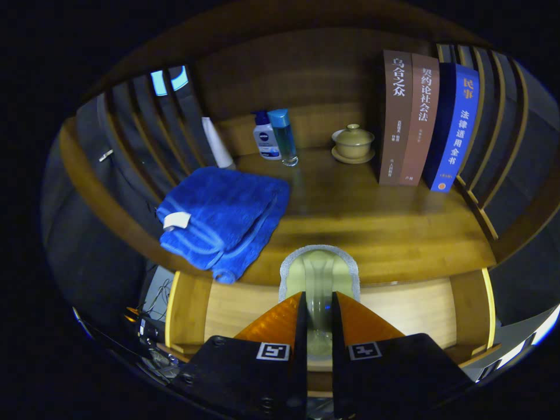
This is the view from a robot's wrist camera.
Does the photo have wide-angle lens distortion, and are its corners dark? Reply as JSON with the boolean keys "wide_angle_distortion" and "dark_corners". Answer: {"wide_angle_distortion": true, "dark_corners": true}
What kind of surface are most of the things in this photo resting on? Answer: They are resting on a brown wooden surface, like a shelf or tabletop.
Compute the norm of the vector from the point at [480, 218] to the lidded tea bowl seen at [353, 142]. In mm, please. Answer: ~272 mm
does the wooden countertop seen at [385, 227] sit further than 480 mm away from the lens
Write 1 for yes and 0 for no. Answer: 0
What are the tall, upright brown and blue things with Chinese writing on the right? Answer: They are thick books standing with their spines facing the camera.
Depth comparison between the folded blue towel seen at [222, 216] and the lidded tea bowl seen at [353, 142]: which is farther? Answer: the lidded tea bowl
